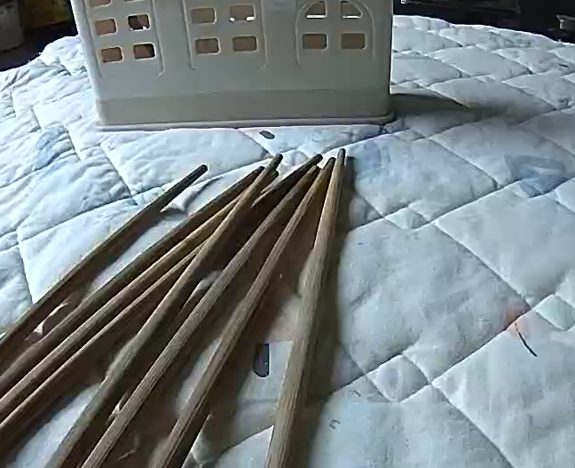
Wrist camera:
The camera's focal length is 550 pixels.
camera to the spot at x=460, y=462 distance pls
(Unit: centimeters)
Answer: 13.7 centimeters.
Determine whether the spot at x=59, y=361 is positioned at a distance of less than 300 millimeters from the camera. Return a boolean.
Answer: True
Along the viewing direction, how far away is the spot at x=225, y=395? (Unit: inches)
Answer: 6.3 inches.
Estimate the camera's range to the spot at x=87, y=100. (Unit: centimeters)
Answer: 41.0 centimeters.
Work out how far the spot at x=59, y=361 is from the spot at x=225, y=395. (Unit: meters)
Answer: 0.059 meters.
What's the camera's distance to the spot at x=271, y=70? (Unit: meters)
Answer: 0.316 meters.
